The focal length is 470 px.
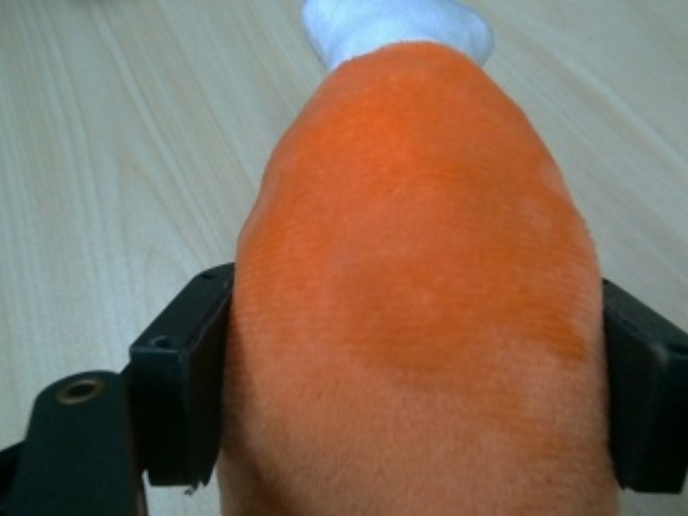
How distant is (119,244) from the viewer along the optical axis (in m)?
0.15

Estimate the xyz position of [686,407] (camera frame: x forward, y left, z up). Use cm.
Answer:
(6.5, -4.8, -2.1)

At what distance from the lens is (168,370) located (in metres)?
0.07

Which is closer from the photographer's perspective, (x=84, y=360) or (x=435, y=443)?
(x=435, y=443)

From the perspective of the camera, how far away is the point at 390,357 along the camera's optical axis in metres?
0.07

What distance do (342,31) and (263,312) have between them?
68 millimetres

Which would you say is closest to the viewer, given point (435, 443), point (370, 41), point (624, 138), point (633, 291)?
point (435, 443)

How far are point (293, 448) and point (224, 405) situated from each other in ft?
0.06

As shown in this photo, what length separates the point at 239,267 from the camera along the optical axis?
8.5cm

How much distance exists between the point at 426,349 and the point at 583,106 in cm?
13.3

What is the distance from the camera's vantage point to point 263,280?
0.08 metres

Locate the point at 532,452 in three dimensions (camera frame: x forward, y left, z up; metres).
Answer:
(0.064, -0.026, -0.027)

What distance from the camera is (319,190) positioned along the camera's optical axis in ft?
0.25

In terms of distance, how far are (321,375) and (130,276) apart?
0.10 m

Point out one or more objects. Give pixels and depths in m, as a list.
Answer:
- orange plush toy (411, 280): 0.068 m

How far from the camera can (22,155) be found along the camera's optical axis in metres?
0.18

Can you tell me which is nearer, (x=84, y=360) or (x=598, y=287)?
(x=598, y=287)

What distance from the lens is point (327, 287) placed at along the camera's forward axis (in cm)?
7.1
